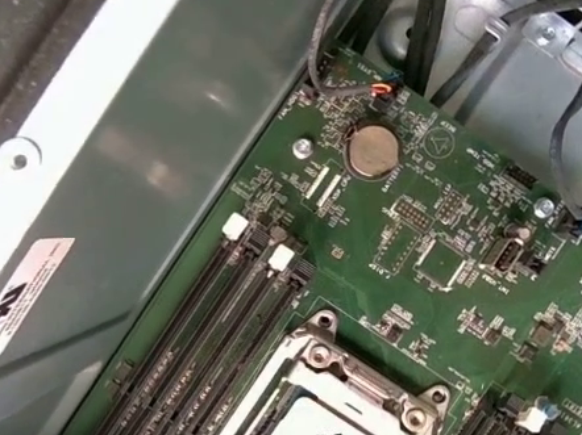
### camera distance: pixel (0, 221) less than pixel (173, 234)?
Yes

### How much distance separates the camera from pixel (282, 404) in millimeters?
204 millimetres

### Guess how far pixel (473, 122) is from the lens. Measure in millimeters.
225 millimetres

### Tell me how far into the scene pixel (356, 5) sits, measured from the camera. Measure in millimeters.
228 millimetres

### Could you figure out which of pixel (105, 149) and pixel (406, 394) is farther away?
Pixel (406, 394)

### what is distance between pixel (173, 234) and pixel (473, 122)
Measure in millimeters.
135 millimetres

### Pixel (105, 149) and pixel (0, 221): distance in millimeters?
38 millimetres

